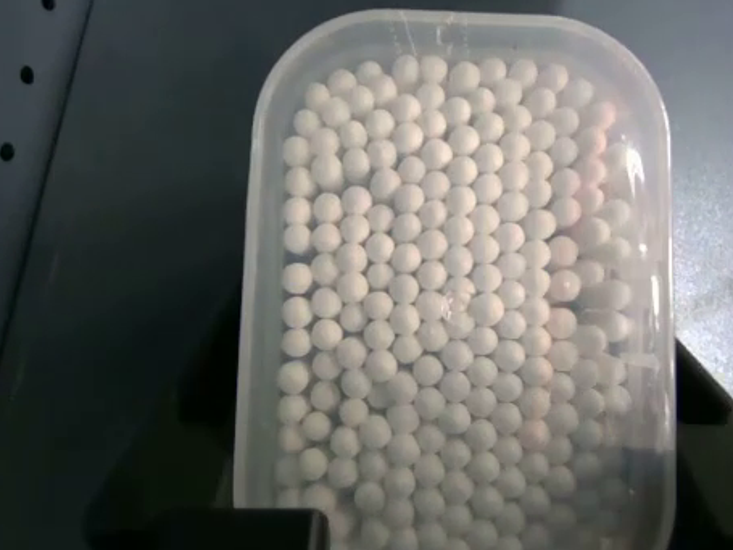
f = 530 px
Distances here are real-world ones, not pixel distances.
* **the point at [701, 347] → the point at [70, 218] length:** 226 mm.
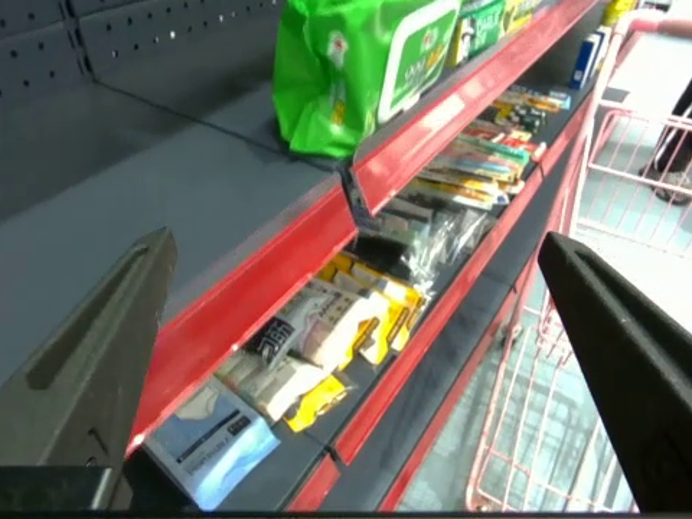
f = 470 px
* **the point at [91, 165] → the point at [352, 359] length:** 459 mm.
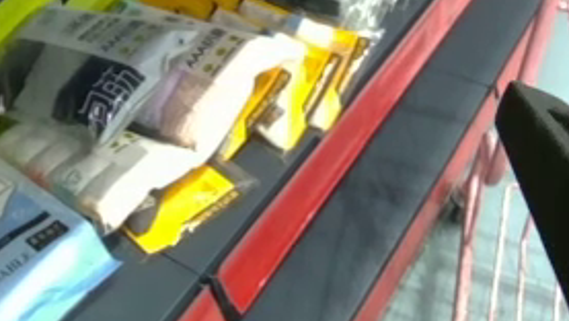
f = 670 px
* **the point at [305, 58] → the point at [237, 227] length:** 165 mm.
